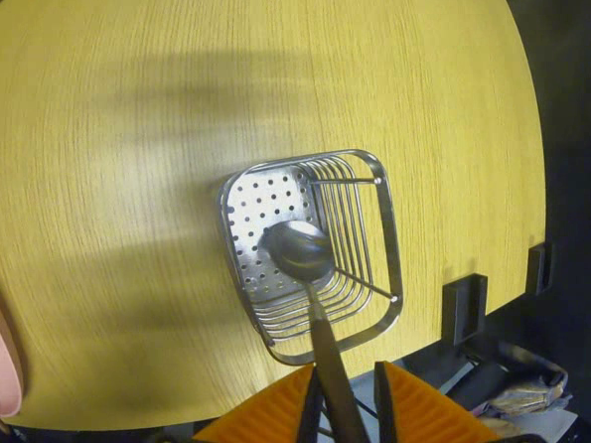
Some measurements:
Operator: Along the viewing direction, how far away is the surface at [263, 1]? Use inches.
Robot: Approx. 8.5 in.
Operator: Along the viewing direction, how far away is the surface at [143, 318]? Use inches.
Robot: Approx. 8.5 in.
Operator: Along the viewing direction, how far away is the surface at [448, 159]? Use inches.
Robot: Approx. 11.8 in.
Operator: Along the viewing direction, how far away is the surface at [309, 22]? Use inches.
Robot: Approx. 9.1 in.
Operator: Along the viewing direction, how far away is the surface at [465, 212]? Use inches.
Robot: Approx. 12.4 in.
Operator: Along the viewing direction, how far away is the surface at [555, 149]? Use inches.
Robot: Approx. 16.3 in.
